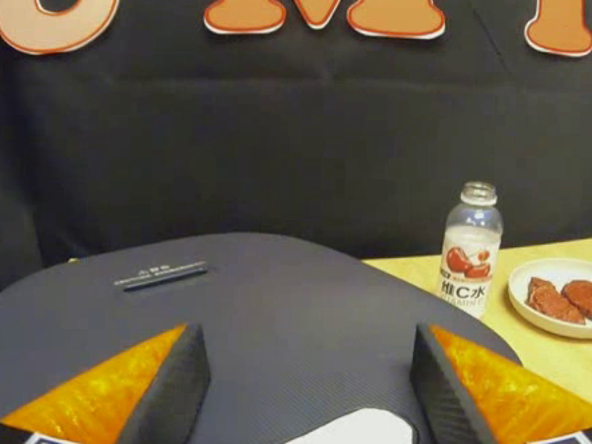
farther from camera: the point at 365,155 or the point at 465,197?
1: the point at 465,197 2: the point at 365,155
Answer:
2
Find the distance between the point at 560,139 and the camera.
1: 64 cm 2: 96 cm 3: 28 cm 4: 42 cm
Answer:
1
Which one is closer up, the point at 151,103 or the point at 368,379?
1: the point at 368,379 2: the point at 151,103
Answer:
1
